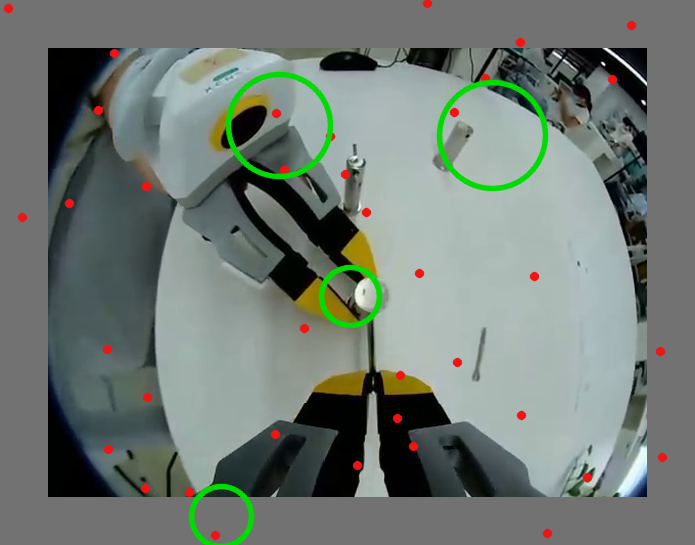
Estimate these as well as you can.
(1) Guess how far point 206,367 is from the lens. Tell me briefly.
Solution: 15.5cm or so.
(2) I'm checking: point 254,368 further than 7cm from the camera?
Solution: yes
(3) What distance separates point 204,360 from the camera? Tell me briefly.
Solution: Around 15.6cm.
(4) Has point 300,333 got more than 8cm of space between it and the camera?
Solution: yes
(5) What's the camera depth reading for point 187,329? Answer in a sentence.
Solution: The depth is 16.2cm.
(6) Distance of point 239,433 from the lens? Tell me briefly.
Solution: Roughly 14.0cm.
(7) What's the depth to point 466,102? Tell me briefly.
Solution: Roughly 27.2cm from the viewpoint.
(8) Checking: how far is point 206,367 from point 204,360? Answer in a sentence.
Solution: I'd say 0.7cm.
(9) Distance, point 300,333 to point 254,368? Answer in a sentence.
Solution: That's roughly 5.2cm.
